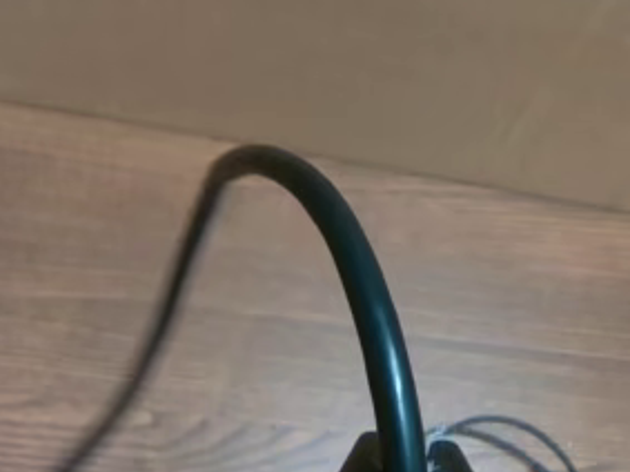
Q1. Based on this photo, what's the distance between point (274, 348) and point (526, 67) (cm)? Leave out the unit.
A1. 30.4

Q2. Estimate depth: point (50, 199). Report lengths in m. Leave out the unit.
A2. 0.643

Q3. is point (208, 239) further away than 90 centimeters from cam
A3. no

